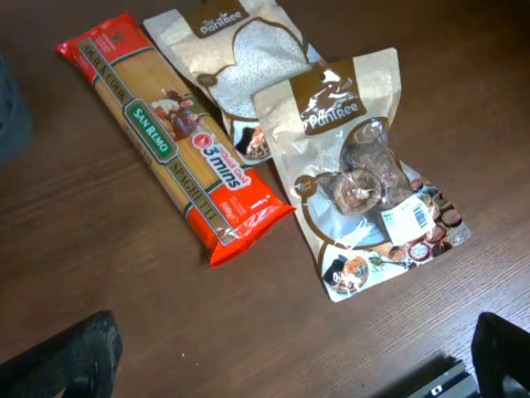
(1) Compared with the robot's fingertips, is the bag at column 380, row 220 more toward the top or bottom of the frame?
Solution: The bag at column 380, row 220 is nearer the top of the frame than the robot's fingertips.
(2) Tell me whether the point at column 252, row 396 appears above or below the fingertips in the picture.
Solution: The point at column 252, row 396 appears below the fingertips in the picture.
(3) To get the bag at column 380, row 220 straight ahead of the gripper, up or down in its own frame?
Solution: You'd move down.
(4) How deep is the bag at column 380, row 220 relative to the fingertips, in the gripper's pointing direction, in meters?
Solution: I'd say 0.259 meters.
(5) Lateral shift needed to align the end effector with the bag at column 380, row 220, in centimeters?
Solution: 8.5 centimeters to the right, approximately.
